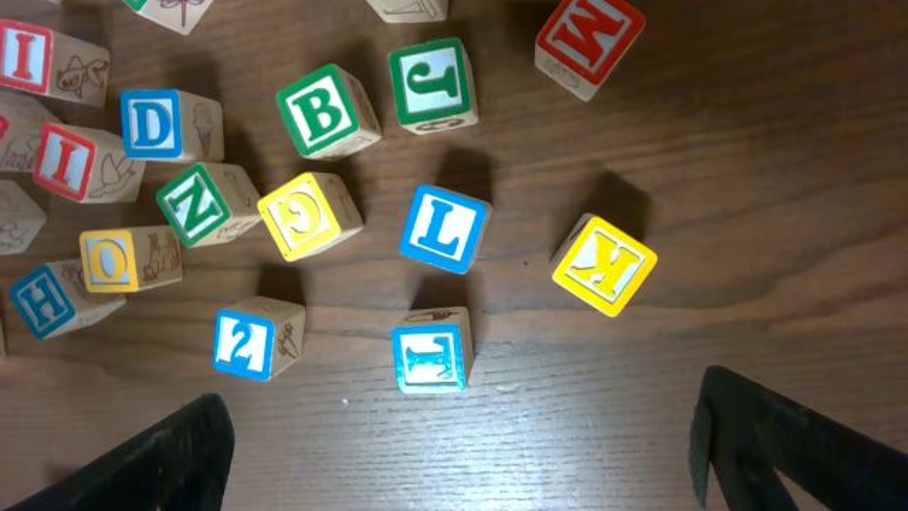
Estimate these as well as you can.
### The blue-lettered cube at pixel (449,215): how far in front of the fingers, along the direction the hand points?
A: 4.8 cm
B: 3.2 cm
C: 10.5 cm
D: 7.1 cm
C

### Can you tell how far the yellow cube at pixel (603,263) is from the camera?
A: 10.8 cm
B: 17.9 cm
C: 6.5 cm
B

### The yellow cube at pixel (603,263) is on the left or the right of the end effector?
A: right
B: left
A

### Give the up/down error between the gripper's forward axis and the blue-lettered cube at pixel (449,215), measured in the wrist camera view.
0.7 cm up

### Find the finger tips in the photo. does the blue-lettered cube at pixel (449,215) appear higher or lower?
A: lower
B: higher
B

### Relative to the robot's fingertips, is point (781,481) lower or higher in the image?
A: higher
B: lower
B

